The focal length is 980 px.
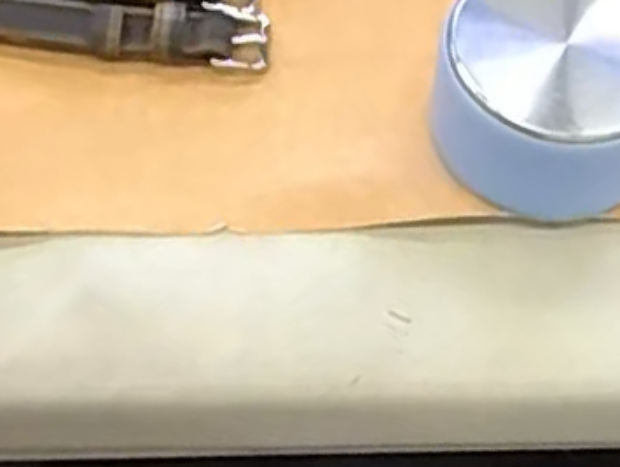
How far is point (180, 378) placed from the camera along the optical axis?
11.44 inches

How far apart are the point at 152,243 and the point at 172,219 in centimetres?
1.0

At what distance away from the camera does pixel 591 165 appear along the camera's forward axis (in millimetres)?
272

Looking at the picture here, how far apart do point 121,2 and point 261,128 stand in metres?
0.064

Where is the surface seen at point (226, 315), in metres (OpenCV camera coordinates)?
(-0.024, 0.025, 0.298)

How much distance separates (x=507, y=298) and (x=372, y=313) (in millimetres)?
41

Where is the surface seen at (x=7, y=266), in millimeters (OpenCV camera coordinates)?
(-90, 11, 315)

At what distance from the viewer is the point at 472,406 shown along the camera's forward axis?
0.285 metres

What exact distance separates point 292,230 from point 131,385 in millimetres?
67

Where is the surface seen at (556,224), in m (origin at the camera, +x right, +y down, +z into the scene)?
(0.076, -0.003, 0.295)

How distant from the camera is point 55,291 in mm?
306

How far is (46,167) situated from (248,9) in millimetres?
85

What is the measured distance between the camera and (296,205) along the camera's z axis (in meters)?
0.312

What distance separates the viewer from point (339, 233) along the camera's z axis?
30.6 cm

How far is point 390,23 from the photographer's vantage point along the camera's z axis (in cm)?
33.9

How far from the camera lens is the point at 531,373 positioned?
0.920 ft

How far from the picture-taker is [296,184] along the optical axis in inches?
12.35

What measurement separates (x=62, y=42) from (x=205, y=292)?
0.326 ft
